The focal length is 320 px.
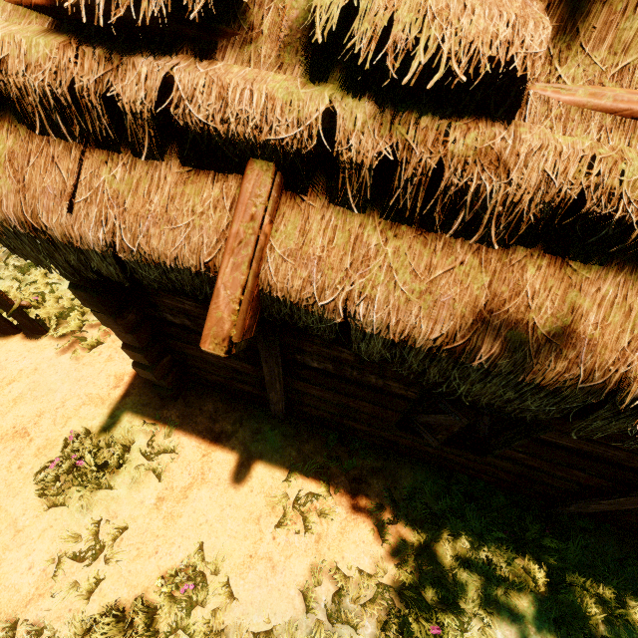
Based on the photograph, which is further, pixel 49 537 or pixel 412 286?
pixel 49 537

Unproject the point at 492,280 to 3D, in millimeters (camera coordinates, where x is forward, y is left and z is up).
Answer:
(1628, -888, 196)

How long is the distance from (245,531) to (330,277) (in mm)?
3823

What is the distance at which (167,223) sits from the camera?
1.84 m

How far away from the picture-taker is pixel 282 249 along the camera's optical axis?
1.75m

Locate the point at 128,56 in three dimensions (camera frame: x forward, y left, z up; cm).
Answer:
(162, 97, 134)

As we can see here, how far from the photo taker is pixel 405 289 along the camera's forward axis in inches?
66.5

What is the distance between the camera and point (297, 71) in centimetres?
160

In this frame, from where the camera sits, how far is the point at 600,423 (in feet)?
6.00

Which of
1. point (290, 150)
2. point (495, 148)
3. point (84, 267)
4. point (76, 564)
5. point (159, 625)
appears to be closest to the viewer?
point (495, 148)

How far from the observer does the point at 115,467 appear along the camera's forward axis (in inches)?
166

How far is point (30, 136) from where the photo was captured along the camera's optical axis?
198cm

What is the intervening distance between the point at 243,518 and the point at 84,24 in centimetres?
481

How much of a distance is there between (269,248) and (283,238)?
3.7 inches

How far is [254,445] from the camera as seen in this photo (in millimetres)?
4613

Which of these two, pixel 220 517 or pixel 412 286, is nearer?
pixel 412 286

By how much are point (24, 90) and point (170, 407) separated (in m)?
4.08

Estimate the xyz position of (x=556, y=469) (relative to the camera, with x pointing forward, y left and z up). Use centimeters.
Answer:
(343, -256, -161)

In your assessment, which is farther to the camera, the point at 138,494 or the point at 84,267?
the point at 138,494

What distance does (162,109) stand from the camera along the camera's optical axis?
1.74 meters

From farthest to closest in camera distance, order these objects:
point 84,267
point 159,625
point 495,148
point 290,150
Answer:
point 159,625
point 84,267
point 290,150
point 495,148

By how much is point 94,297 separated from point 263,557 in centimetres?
353

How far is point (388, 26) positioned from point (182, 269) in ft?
5.47
